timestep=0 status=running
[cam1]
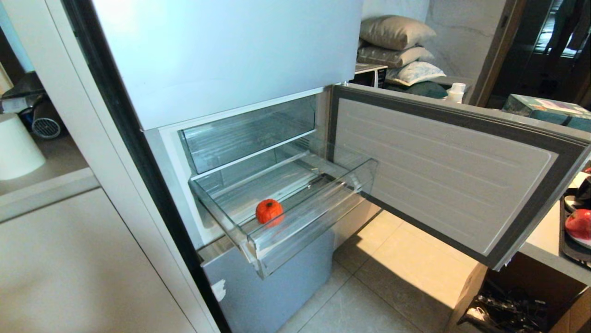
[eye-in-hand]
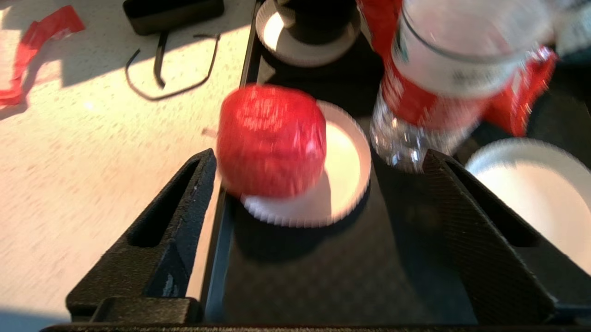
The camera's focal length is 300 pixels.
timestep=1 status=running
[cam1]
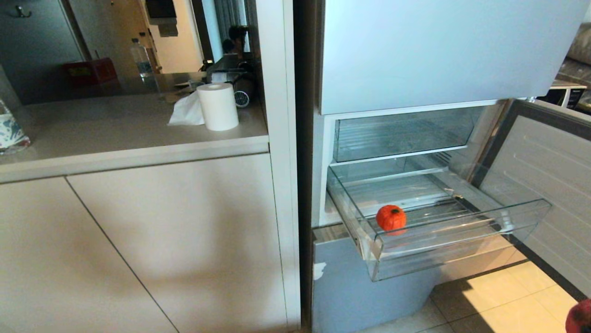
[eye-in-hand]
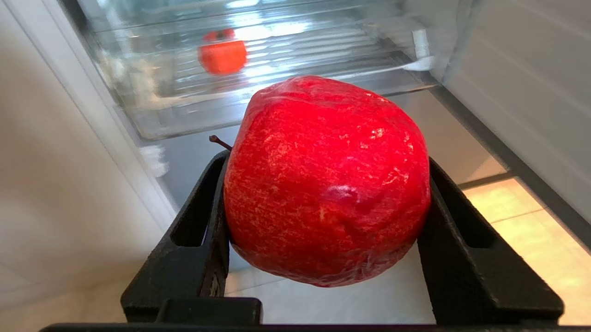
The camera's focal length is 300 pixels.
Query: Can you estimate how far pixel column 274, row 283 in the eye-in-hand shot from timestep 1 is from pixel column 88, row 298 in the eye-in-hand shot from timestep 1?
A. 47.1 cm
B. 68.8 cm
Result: B
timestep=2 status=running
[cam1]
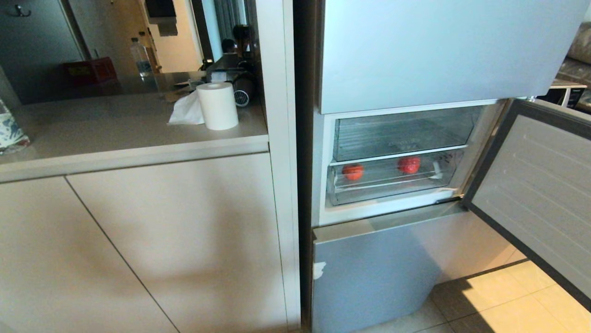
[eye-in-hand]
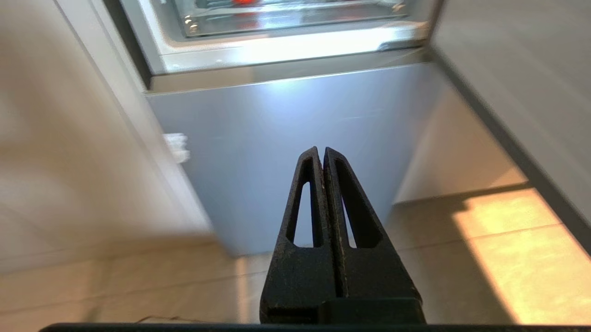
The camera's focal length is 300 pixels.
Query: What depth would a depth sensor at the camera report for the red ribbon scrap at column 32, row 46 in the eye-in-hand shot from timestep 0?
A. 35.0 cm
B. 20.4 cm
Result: A
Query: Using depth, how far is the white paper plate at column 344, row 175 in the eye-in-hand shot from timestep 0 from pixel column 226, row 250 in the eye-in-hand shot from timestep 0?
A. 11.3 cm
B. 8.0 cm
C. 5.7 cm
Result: A
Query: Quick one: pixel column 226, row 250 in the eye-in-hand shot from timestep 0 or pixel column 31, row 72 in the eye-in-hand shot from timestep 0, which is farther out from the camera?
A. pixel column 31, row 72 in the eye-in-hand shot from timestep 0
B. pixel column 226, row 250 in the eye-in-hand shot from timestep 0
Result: A
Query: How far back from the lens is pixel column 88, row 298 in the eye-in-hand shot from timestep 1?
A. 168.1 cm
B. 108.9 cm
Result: B
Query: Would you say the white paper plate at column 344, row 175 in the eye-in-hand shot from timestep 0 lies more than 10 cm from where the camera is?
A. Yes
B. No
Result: A
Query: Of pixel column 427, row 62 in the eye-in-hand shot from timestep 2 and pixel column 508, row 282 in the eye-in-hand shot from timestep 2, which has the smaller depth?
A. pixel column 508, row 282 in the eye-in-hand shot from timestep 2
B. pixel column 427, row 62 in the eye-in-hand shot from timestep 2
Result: B
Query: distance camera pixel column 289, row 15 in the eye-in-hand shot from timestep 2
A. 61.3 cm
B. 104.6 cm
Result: A
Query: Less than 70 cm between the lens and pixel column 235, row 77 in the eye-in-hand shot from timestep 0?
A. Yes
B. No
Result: A
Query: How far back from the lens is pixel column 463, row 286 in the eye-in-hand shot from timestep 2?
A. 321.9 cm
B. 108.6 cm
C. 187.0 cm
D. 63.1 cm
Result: B
